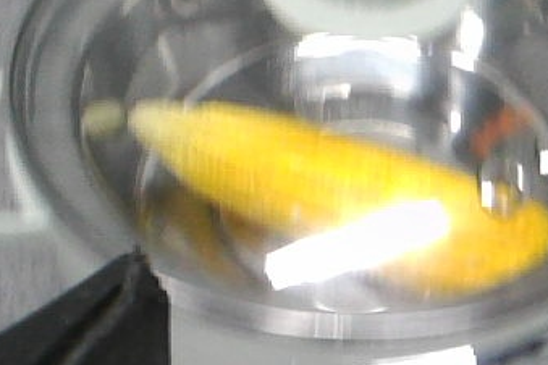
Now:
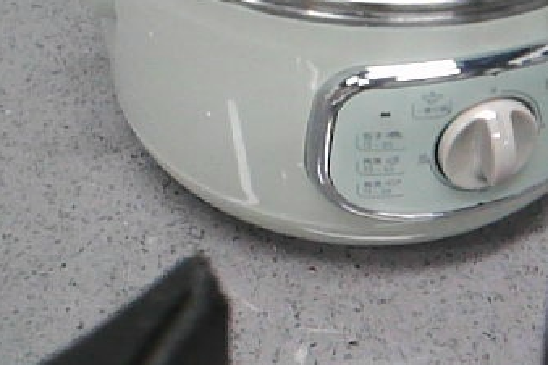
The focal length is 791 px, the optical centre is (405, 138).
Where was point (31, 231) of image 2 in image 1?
out of view
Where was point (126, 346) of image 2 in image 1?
on the gripper
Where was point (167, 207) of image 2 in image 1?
out of view
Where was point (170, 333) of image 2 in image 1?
on the gripper
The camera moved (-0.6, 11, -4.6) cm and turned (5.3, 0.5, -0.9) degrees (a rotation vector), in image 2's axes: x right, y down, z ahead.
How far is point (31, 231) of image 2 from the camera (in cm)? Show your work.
Same point in image 1: out of view, so can't triangulate
Depth: about 35.0 cm
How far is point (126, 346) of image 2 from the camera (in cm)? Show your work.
Same point in image 1: it moves with the camera, so can't triangulate
Depth: about 8.7 cm
